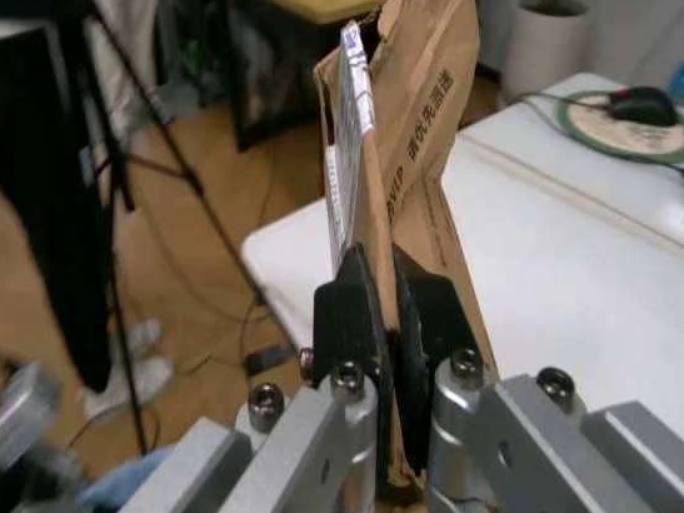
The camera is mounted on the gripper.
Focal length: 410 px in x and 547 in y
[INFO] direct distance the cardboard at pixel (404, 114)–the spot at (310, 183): 2.0 metres.
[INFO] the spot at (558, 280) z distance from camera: 0.5 metres.
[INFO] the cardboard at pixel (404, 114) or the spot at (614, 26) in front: The cardboard at pixel (404, 114).
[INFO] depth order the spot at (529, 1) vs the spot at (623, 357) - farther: The spot at (529, 1).
